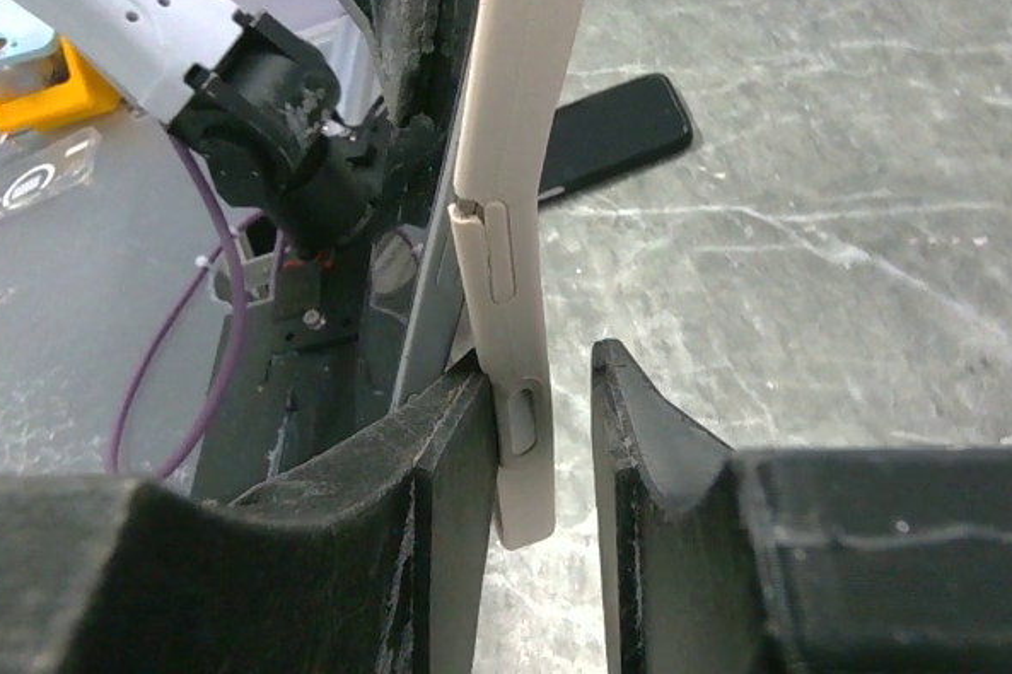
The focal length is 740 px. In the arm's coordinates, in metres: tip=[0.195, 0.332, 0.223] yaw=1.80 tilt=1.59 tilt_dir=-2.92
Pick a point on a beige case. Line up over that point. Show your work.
Beige case: at (509, 75)
Where the gripper would land: (708, 631)
Error right in the image ~ 0.019 m (measured in the arm's xy plane; from this camera angle, the point appears left of the landing spot)
Error up in the image ~ -0.007 m (measured in the arm's xy plane; from this camera angle, the point appears above the landing spot)
Image right, in the arm's axes = (cos(yaw), sin(yaw)) = (cos(1.80), sin(1.80)) = (-0.227, 0.974)
Image up, in the arm's axes = (-sin(yaw), cos(yaw)) = (-0.974, -0.227)
Move = error right * image right + error up * image up = 0.019 * (-0.227, 0.974) + (-0.007) * (-0.974, -0.227) = (0.003, 0.020) m
Target = tip + move = (0.195, 0.332) + (0.003, 0.020) = (0.198, 0.352) m
Length of the move = sqrt(0.003**2 + 0.020**2) = 0.02022 m
Lined up to begin with (within 0.02 m)? 0.02022 >= 0.02, so no
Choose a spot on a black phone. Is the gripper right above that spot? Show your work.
Black phone: at (623, 127)
Where the gripper would land: (708, 631)
Error right in the image ~ -0.018 m
Error up in the image ~ 0.298 m
Image right, in the arm's axes = (cos(yaw), sin(yaw)) = (cos(1.80), sin(1.80)) = (-0.227, 0.974)
Image up, in the arm's axes = (-sin(yaw), cos(yaw)) = (-0.974, -0.227)
Move = error right * image right + error up * image up = -0.018 * (-0.227, 0.974) + 0.298 * (-0.974, -0.227) = (-0.286, -0.085) m
Target = tip + move = (0.195, 0.332) + (-0.286, -0.085) = (-0.091, 0.247) m
Length of the move = sqrt((-0.286)**2 + (-0.085)**2) = 0.298 m
Lined up (within 0.02 m)? 0.298 >= 0.02, so no
